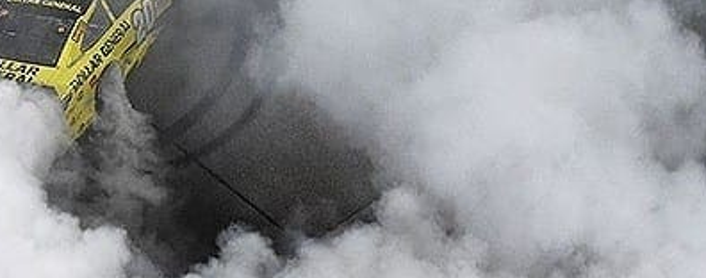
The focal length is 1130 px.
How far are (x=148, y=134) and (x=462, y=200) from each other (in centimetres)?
342

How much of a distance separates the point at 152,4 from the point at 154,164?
204 cm

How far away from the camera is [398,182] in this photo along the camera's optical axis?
11.7 metres

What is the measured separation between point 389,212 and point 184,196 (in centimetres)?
208

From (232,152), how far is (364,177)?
1441 millimetres

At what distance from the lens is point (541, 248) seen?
10.7m

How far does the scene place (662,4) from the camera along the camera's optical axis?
14.0 meters

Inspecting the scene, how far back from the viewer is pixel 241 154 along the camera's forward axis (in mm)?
12104

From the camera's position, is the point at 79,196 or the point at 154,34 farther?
the point at 154,34

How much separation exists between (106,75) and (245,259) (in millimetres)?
2788

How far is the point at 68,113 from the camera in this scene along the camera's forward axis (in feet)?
36.5

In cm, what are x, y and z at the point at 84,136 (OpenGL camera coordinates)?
(-282, 2, -1164)

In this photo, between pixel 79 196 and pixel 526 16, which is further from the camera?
pixel 526 16

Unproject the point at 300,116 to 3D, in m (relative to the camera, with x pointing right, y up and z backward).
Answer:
(-0.59, 0.25, -12.61)

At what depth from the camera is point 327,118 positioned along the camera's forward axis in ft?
41.2

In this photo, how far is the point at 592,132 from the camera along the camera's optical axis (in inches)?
454

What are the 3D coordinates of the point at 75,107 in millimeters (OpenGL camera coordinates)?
(-2820, 311, -11264)

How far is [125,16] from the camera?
1217cm

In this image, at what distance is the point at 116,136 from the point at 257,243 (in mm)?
2146

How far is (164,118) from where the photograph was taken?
12.3 metres
